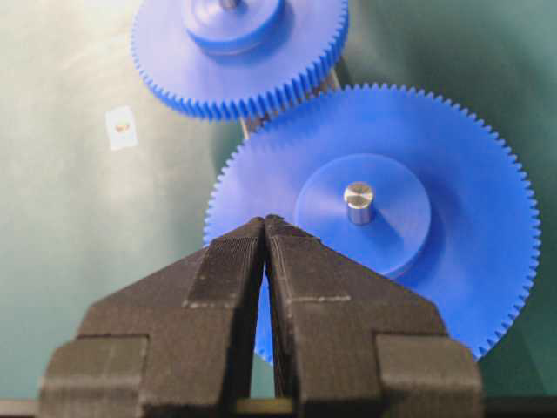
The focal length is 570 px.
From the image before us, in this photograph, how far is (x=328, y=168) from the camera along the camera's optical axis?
0.841ft

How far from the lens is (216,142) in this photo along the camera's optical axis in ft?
1.147

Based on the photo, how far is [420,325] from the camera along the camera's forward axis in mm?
81

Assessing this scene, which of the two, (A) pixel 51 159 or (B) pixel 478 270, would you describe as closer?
(B) pixel 478 270

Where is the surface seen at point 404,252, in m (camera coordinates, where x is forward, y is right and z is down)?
(0.234, 0.053, 0.015)

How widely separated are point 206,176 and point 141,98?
79 mm

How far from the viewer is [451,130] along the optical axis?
10.36 inches

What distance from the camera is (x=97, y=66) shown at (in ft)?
1.292

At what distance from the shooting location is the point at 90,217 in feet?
1.134

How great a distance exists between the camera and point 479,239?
0.789 ft

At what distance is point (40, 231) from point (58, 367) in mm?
300

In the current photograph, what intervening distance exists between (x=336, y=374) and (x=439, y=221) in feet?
0.615

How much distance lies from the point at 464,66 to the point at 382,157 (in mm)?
121

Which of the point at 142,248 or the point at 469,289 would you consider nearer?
the point at 469,289

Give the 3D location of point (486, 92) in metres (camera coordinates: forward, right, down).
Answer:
(0.326, 0.121, -0.072)

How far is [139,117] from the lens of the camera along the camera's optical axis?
14.53 inches

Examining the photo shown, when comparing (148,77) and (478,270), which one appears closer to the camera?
(478,270)

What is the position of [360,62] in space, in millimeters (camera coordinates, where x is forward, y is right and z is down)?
(352, 53, -96)

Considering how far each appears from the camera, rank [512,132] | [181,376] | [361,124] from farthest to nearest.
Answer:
[512,132]
[361,124]
[181,376]

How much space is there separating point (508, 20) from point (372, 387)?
332mm

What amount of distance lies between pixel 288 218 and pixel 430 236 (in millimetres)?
64

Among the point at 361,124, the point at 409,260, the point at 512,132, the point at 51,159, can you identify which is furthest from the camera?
the point at 51,159

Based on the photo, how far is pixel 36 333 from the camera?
32.1cm
